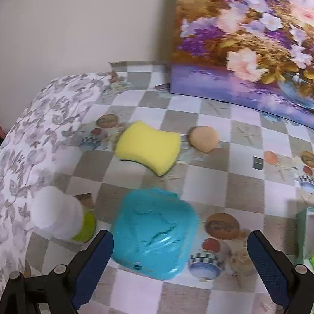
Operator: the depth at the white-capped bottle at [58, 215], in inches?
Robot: 6.0 inches
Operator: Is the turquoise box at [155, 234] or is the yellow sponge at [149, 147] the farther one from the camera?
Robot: the yellow sponge
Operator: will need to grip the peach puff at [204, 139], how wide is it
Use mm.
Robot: 54 millimeters
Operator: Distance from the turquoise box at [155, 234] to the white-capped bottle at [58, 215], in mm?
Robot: 103 millimeters
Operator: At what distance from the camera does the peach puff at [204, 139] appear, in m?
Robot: 0.299 meters
